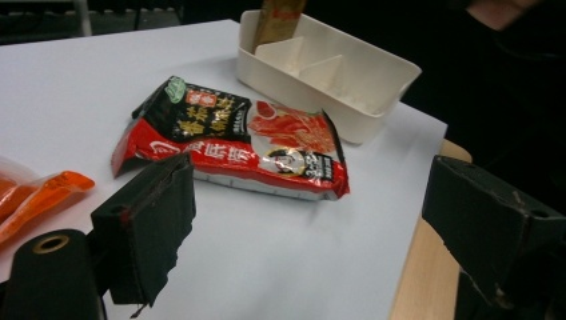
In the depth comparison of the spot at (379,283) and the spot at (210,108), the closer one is the spot at (379,283).
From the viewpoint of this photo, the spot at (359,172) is 0.34 m away.
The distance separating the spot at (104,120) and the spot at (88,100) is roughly 0.04 m.
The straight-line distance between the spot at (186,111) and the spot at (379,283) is 0.25 m.
